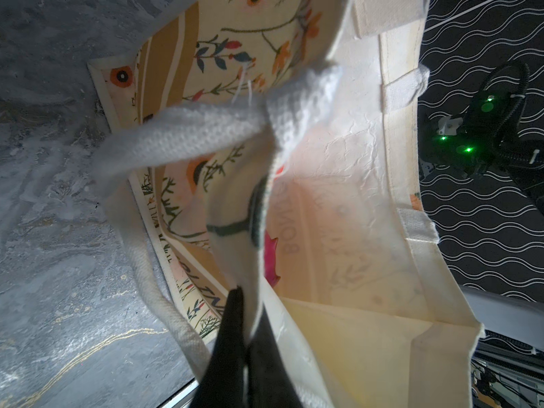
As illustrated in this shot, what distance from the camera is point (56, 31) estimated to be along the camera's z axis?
0.23 m

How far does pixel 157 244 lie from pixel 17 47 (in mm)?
244

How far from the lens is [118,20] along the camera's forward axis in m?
0.27

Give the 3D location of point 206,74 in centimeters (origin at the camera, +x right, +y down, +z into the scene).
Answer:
(-4.0, -7.4, 13.2)

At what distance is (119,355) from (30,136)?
0.781 feet

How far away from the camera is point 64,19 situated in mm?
232

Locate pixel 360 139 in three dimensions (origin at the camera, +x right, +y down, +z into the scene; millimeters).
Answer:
(108, -76, 292)

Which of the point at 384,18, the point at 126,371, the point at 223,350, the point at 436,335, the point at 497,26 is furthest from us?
the point at 497,26

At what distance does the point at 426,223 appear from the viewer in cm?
26.9

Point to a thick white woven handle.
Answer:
(199,130)

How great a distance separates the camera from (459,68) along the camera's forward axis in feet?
2.11

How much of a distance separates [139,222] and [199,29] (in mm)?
220

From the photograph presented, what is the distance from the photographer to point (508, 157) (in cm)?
39.9

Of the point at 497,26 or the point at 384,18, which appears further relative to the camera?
the point at 497,26

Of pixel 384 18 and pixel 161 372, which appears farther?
pixel 161 372

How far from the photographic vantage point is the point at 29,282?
199 mm

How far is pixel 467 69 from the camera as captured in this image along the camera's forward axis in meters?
0.63

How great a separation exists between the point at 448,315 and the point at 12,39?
48.6cm
